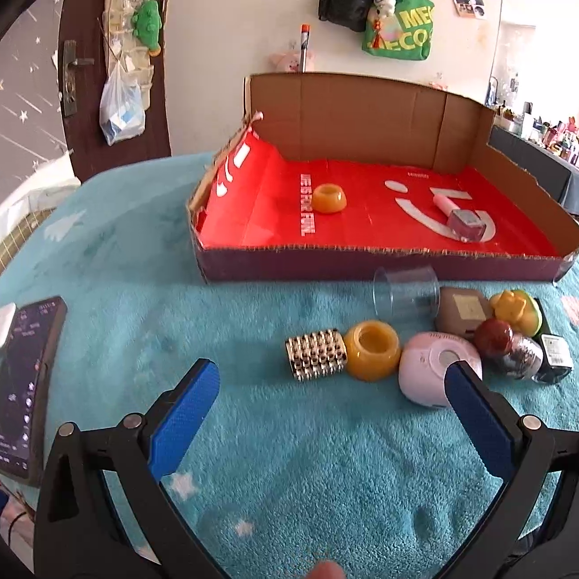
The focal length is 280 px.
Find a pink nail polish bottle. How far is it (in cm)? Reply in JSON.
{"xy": [464, 222], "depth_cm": 25.3}
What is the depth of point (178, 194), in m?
0.298
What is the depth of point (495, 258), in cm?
18.6
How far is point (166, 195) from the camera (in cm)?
29.6
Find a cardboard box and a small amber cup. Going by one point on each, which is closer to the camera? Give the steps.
Cardboard box: at (369, 267), depth ≈ 19.1 cm
Small amber cup: at (328, 198), depth ≈ 26.5 cm
Comparison: 19.1 < 26.5
Answer: cardboard box
